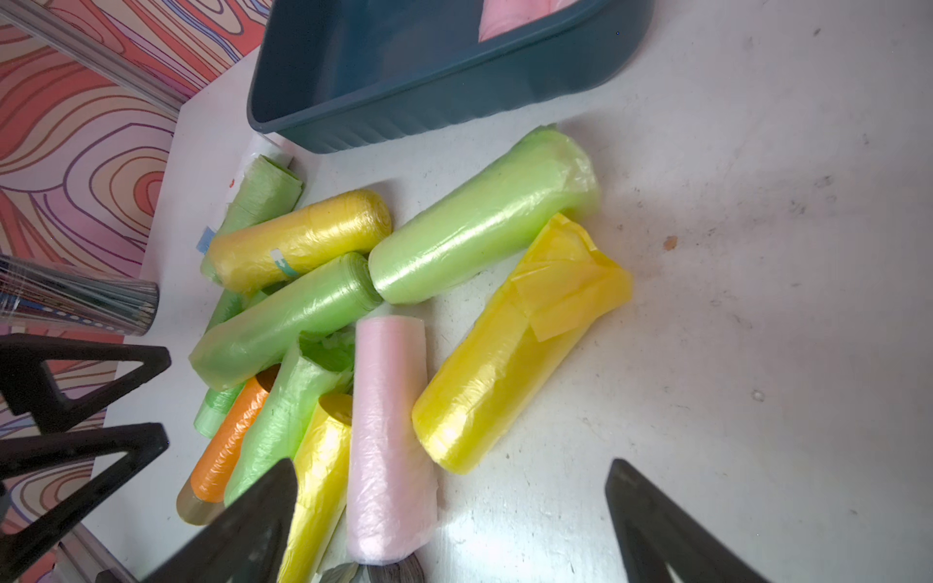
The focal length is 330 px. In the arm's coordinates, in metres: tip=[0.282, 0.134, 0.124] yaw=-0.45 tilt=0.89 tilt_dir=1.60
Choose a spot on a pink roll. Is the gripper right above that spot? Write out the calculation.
Pink roll: at (393, 478)
Spot straight below the gripper: (550, 439)
Gap right in the picture ≈ -0.086 m
Gap up in the picture ≈ -0.023 m
Picture right, in the arm's axes = (cos(yaw), sin(yaw)) = (cos(-0.45), sin(-0.45)) = (0.900, -0.435)
Picture up, in the arm's axes = (-sin(yaw), cos(yaw)) = (0.435, 0.900)
Move = gap right × picture right + gap up × picture up = -0.086 × (0.900, -0.435) + (-0.023) × (0.435, 0.900) = (-0.087, 0.017) m
Target = tip + move = (0.282, 0.134) + (-0.087, 0.017) = (0.195, 0.151) m
Length of the move = √((-0.087)² + 0.017²) = 0.089 m
Lined up (within 0.02 m)? 0.089 ≥ 0.02, so no
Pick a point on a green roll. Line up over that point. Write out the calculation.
Green roll: at (490, 217)
Spot straight below the gripper: (550, 439)
Gap right in the picture ≈ -0.015 m
Gap up in the picture ≈ 0.119 m
Picture right, in the arm's axes = (cos(yaw), sin(yaw)) = (cos(-0.45), sin(-0.45)) = (0.900, -0.435)
Picture up, in the arm's axes = (-sin(yaw), cos(yaw)) = (0.435, 0.900)
Move = gap right × picture right + gap up × picture up = -0.015 × (0.900, -0.435) + 0.119 × (0.435, 0.900) = (0.038, 0.114) m
Target = tip + move = (0.282, 0.134) + (0.038, 0.114) = (0.320, 0.248) m
Length of the move = √(0.038² + 0.114²) = 0.120 m
Lined up to begin with (within 0.02 m)? 0.120 ≥ 0.02, so no
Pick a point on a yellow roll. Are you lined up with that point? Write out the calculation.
Yellow roll: at (565, 284)
Spot straight below the gripper: (550, 439)
Gap right in the picture ≈ 0.025 m
Gap up in the picture ≈ 0.073 m
Picture right, in the arm's axes = (cos(yaw), sin(yaw)) = (cos(-0.45), sin(-0.45)) = (0.900, -0.435)
Picture up, in the arm's axes = (-sin(yaw), cos(yaw)) = (0.435, 0.900)
Move = gap right × picture right + gap up × picture up = 0.025 × (0.900, -0.435) + 0.073 × (0.435, 0.900) = (0.054, 0.055) m
Target = tip + move = (0.282, 0.134) + (0.054, 0.055) = (0.336, 0.189) m
Length of the move = √(0.054² + 0.055²) = 0.077 m
Lined up (within 0.02 m)? 0.077 ≥ 0.02, so no
